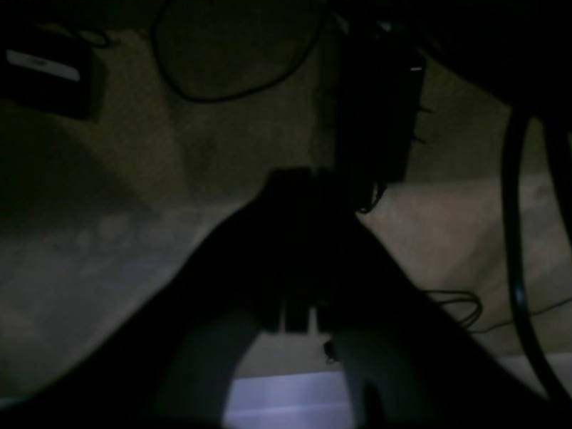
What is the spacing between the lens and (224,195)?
768 millimetres

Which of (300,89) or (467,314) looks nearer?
(300,89)

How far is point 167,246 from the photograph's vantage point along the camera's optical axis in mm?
834

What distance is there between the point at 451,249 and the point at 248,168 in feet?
1.693

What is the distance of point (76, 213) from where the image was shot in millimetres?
770

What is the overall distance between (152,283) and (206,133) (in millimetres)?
406

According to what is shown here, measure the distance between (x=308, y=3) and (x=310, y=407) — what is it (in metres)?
1.050

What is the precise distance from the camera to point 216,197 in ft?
2.517

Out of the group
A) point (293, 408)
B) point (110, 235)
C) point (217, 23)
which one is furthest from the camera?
point (293, 408)

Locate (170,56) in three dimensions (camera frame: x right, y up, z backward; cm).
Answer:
(-17.9, 24.5, -60.6)

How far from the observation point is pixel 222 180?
745 millimetres

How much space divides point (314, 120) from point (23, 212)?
591 millimetres

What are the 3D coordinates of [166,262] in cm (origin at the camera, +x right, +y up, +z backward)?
(-26.5, -10.7, -86.1)

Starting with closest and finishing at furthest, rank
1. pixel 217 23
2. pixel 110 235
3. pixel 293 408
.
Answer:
pixel 217 23 < pixel 110 235 < pixel 293 408

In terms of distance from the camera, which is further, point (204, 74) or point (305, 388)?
point (305, 388)

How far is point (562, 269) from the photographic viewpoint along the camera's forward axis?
99.5cm

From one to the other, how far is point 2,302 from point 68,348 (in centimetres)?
20.8

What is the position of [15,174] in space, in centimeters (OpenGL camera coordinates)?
(-49.6, 7.4, -71.4)

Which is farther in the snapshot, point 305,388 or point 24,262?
point 305,388

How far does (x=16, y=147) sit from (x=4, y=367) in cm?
71.3

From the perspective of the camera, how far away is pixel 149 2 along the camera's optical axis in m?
0.559

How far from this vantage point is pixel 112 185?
29.06 inches

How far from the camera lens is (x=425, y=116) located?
70.2 cm
